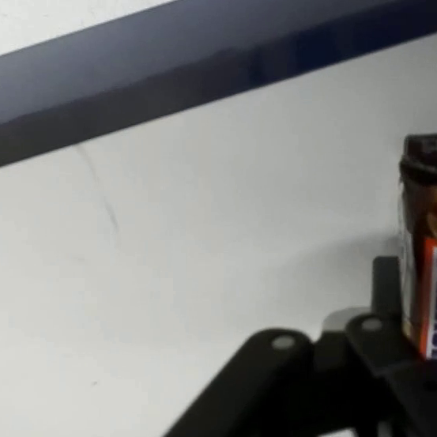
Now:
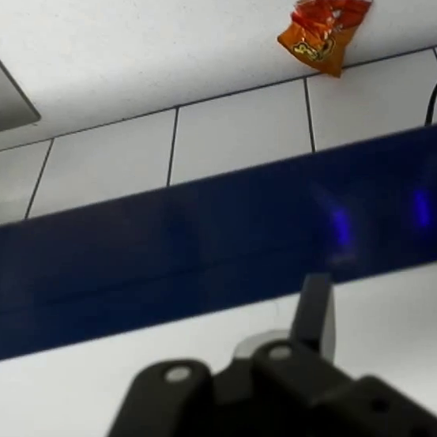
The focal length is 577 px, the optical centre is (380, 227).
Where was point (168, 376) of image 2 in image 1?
on the gripper
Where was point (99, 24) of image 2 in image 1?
[54, 19]
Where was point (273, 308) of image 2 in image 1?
[86, 161]
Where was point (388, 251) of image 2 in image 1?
[251, 72]
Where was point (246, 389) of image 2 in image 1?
on the gripper
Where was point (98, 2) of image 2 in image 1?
out of view
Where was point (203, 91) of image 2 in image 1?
hidden
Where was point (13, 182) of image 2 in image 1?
out of view
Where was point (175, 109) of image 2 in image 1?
hidden
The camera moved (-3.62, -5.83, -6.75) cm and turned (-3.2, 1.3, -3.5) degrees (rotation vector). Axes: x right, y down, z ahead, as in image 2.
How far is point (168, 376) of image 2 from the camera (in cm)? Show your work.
In image 1: it moves with the camera, so can't triangulate
Depth: about 10.6 cm
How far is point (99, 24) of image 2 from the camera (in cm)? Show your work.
In image 1: (54, 19)
Lens distortion: small
Without the rotation = (54, 19) rotated by (3.2, -1.3, 3.5) degrees = (43, -42)
Shift in y = -42 - 24 = -66 px
Pixels from centre = -42 - 227 = -269 px
Depth = (focal length * move down - pixels from centre * move ahead) / shift = (577 * (-5.83) - (-269) * (-6.75)) / (-66) = (-3363.91 - 1815.75) / (-66) = -5179.66 / (-66) = 78.5 cm
